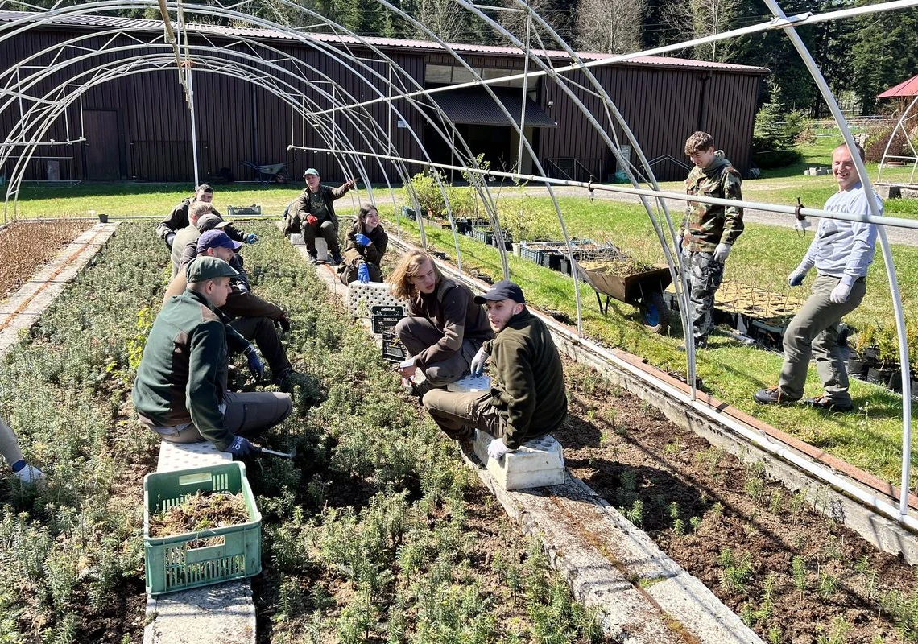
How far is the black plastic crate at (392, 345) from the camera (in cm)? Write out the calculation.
Opposite edges: (394, 331), (394, 362)
Physical size across the line of sight ~ 27.7 cm
Apparent size = 362 - 331 = 31 px
Focal length ~ 730 px
Distance = focal length * physical size / apparent size = 730 * 27.7 / 31 = 652.3 cm
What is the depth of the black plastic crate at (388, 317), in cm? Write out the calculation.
Opposite edges: (371, 315), (405, 315)
Physical size across the line of sight ~ 33.7 cm
Apparent size = 405 - 371 = 34 px
Distance = focal length * physical size / apparent size = 730 * 33.7 / 34 = 723.6 cm
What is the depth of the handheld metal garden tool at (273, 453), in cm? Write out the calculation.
Opposite edges: (255, 451), (296, 452)
Physical size across the line of sight ~ 25.7 cm
Apparent size = sqrt((296 - 255)**2 + (452 - 451)**2) = 41 px
Distance = focal length * physical size / apparent size = 730 * 25.7 / 41 = 457.6 cm
